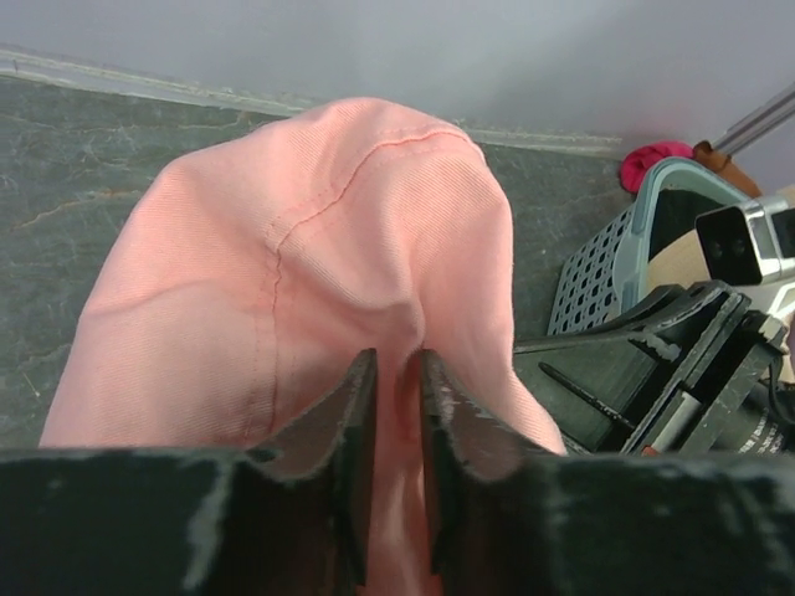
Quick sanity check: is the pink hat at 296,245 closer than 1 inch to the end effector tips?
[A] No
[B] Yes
[A] No

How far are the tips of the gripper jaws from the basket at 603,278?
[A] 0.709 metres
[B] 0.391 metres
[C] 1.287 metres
[B] 0.391 metres

